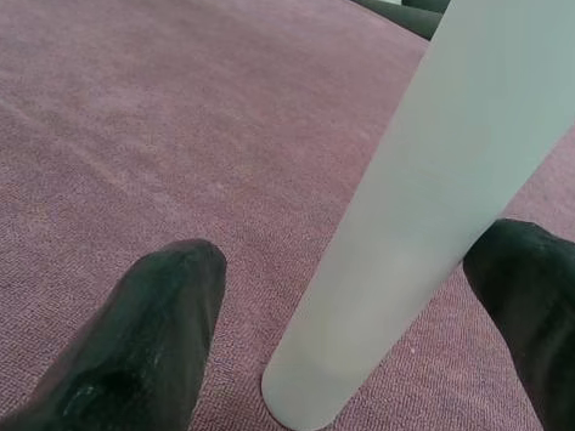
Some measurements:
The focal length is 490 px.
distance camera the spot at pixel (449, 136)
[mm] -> 84 millimeters
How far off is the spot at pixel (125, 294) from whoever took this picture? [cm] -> 7.4 centimeters
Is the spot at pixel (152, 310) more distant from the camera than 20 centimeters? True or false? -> False
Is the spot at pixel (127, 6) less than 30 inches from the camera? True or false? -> True
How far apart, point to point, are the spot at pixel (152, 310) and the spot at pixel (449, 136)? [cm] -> 5.6 centimeters
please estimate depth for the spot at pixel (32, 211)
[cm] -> 18.9 centimeters
